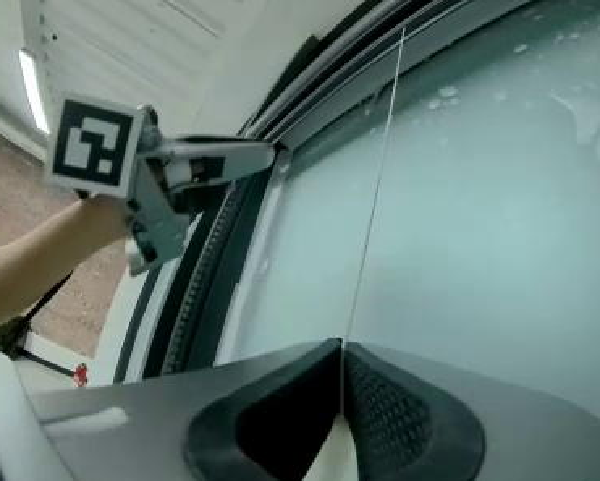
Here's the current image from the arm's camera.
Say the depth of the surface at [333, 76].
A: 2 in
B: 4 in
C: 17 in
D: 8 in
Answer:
C
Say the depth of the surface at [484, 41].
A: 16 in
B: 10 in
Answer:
B
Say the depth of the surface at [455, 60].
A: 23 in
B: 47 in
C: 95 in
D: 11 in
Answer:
D
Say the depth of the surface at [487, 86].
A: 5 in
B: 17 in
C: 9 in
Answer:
C
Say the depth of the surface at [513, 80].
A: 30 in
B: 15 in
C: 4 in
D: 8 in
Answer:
D
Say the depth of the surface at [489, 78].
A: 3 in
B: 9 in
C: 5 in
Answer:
B
